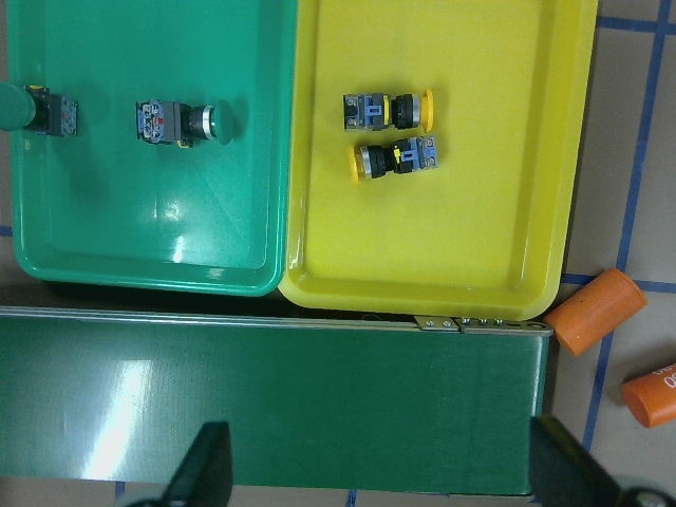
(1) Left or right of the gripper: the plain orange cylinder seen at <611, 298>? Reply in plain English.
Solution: Relative to my fingers, the plain orange cylinder seen at <611, 298> is on my right.
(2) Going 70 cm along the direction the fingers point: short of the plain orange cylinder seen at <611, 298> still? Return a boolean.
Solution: False
